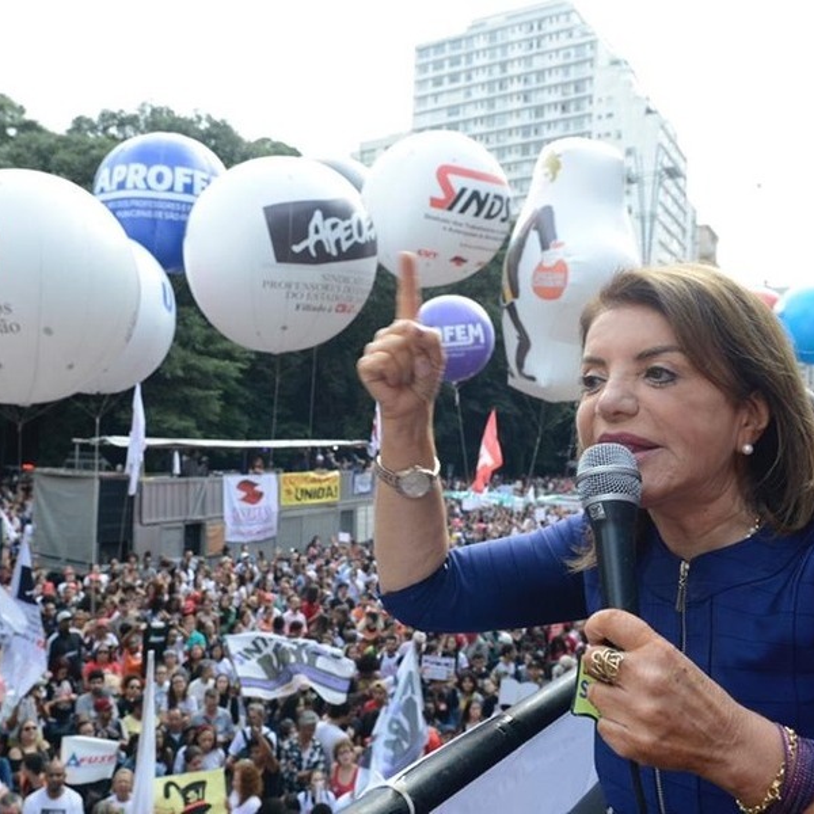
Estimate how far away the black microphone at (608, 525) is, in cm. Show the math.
Edge pixels: (608, 443), (608, 607)
True size parallel to the image plane ≈ 18.3 cm
Size in pixels = 607 − 443 = 164 px
Focal length ≈ 940 px
Distance = focal length × true size / size in pixels = 940 × 18.3 / 164 = 104.9 cm
